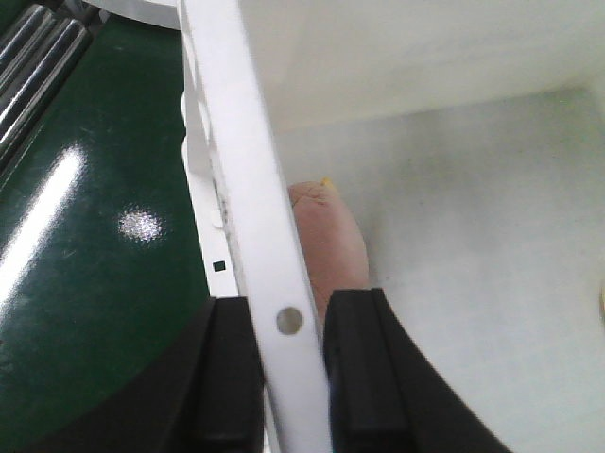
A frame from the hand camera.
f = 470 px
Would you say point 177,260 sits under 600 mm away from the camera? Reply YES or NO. YES
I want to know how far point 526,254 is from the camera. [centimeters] ~36.7 cm
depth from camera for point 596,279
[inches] ~14.6 in
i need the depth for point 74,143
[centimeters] ~44.3 cm
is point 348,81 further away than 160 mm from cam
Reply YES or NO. YES
